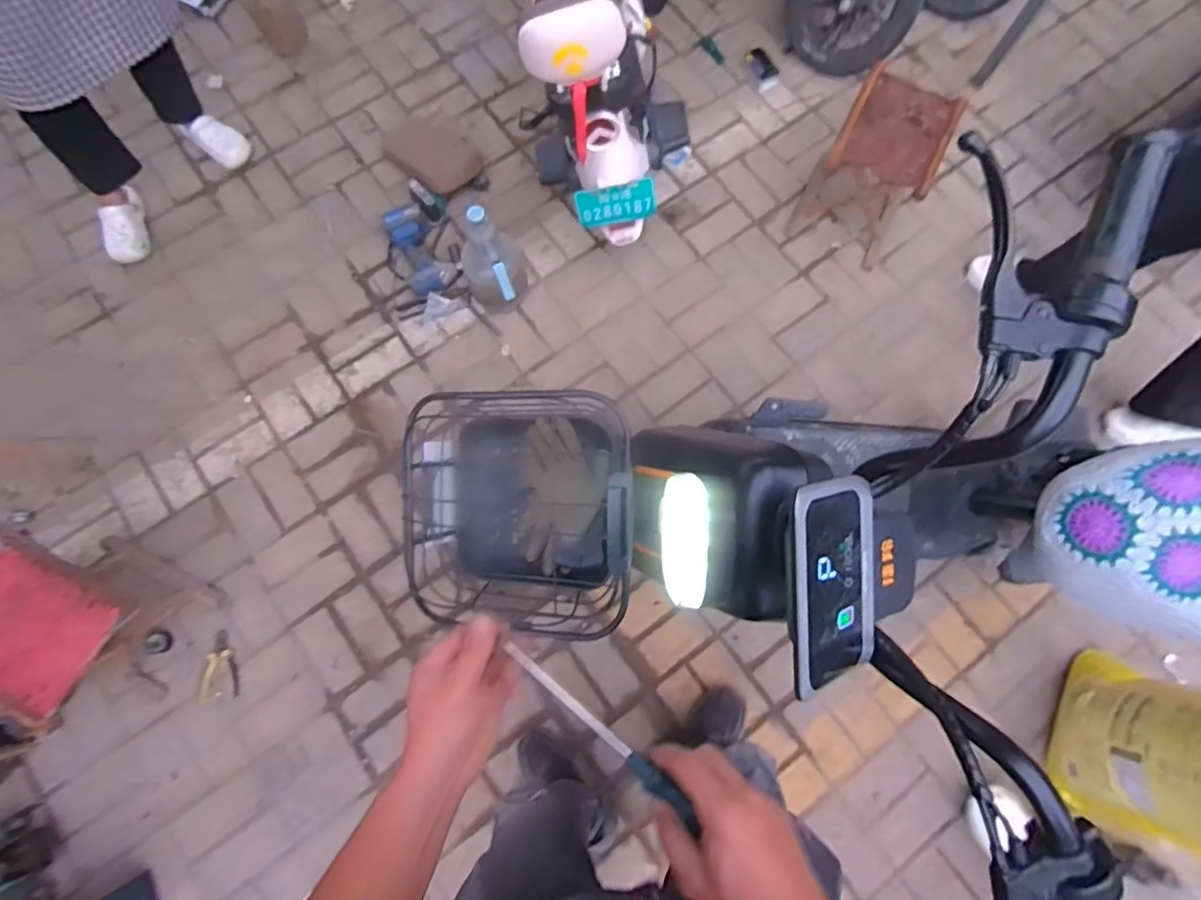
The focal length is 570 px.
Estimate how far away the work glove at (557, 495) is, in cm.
84.5
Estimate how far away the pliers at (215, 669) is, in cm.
128.9
